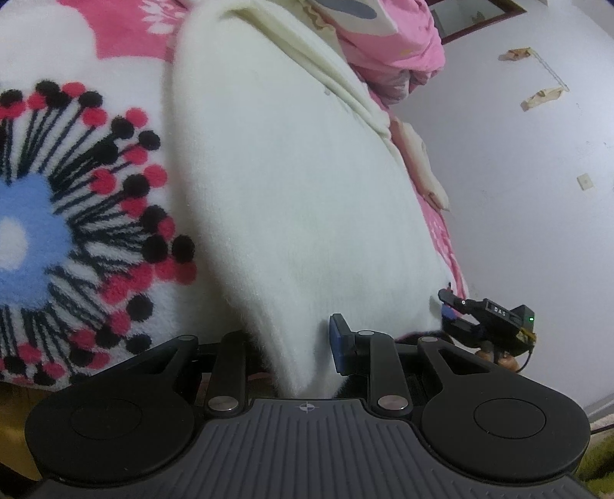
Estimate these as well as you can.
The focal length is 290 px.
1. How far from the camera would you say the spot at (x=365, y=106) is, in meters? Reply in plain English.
From the lens, the spot at (x=365, y=106) is about 0.39 meters away.
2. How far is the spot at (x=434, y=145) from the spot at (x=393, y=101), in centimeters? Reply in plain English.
Measured in 3D, the distance from the spot at (x=434, y=145) to the spot at (x=393, y=101) is 87 centimeters.
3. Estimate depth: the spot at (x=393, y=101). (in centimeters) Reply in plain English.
In camera coordinates, the spot at (x=393, y=101) has a depth of 90 centimeters.
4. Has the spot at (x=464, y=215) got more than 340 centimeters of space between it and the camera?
no
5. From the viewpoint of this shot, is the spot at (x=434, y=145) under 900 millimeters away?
no
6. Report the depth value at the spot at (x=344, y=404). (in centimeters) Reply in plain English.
Measured from the camera, the spot at (x=344, y=404) is 6 centimeters away.
